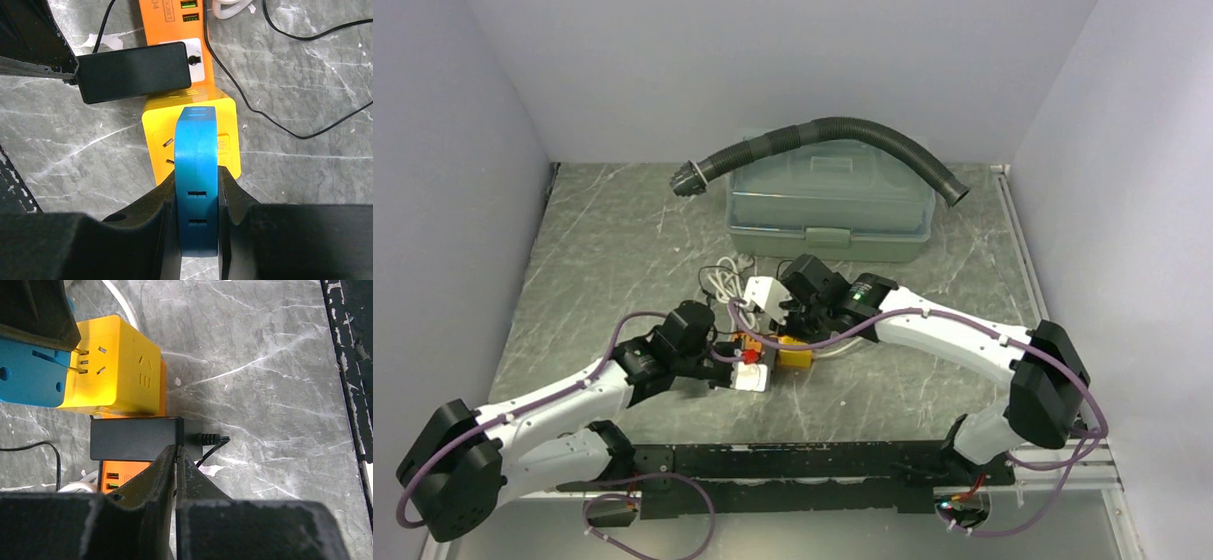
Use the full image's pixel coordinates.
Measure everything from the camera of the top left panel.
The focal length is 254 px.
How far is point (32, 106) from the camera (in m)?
0.222
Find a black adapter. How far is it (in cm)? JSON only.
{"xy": [132, 70], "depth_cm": 15.7}
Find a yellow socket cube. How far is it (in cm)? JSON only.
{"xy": [159, 125], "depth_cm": 15.5}
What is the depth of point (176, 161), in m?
0.094
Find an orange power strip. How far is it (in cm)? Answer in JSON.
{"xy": [164, 17], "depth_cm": 19.0}
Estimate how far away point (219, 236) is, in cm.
10.3
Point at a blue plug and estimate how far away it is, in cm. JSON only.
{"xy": [197, 134], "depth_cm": 9.6}
